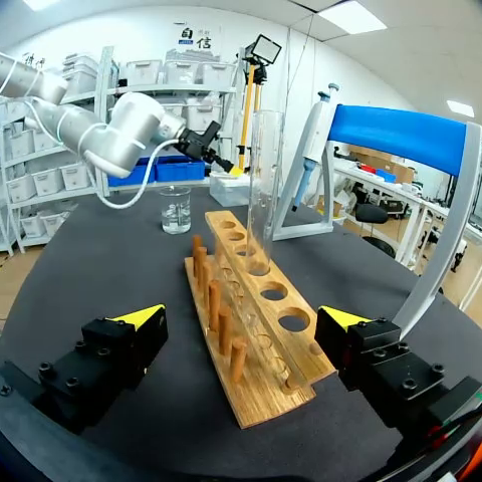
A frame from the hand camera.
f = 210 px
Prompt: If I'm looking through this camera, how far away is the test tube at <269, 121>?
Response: 12.3 cm from the camera.

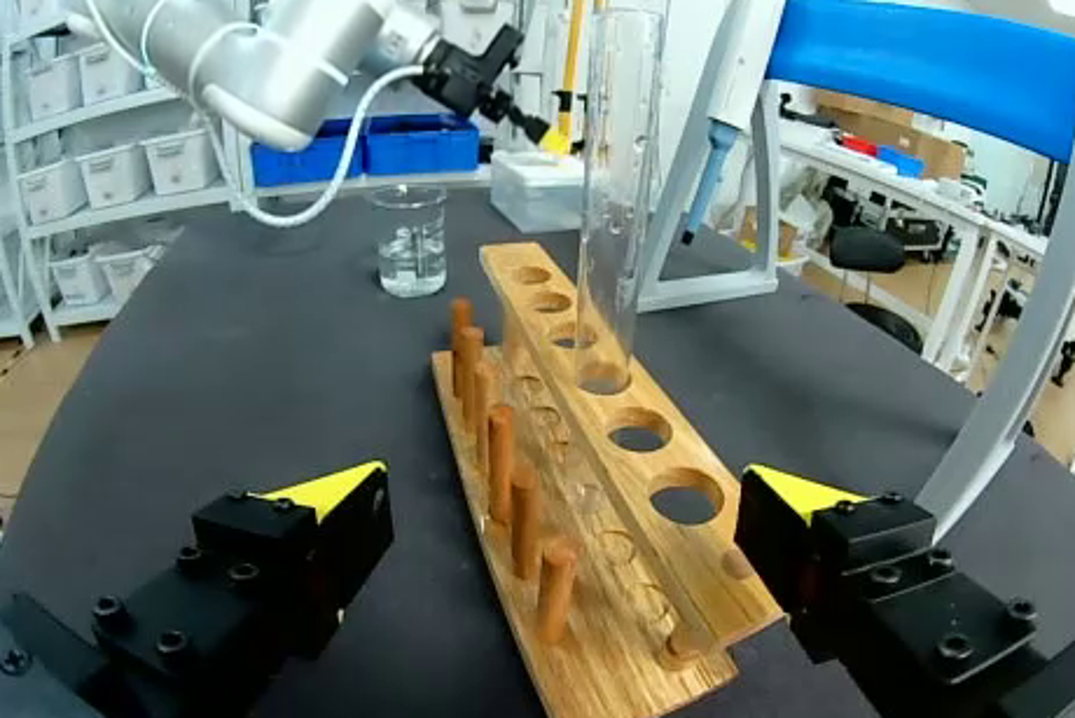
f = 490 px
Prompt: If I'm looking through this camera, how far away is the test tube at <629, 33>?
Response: 12.2 cm from the camera.

